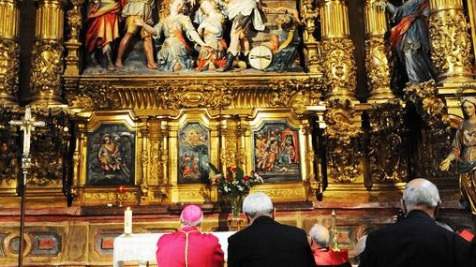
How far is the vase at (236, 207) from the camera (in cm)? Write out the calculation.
Edges: (238, 196), (235, 221)
Actual size ≈ 33.5 cm
Size in the image = √((238 - 235)² + (221 - 196)²) = 25 px
Focal length ≈ 740 px
Distance = focal length · actual size / size in the image = 740 · 33.5 / 25 = 991.6 cm
